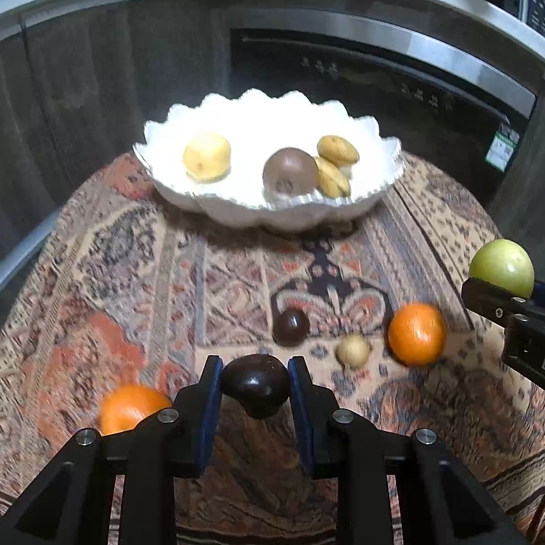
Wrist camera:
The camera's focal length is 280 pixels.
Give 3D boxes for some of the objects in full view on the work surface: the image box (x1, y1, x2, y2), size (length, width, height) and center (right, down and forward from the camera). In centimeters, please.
- orange fruit: [388, 303, 447, 366], [4.3, 3.9, 3.3], [10.3, 4.7, 18.0] cm
- small dark brown fruit: [273, 308, 310, 348], [2.3, 2.0, 1.9], [1.2, 3.9, 18.6] cm

